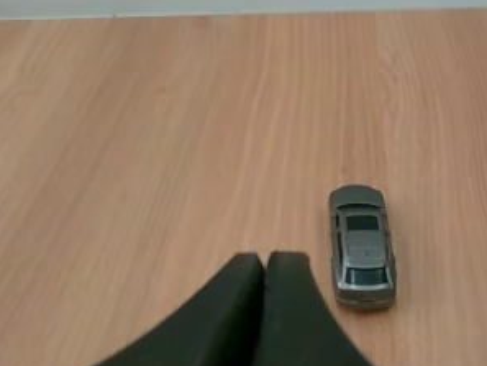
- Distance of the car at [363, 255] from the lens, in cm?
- From the lens, the car at [363, 255] is about 26.2 cm away.
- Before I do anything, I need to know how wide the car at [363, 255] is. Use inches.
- The width across the car at [363, 255] works out to 1.0 in.
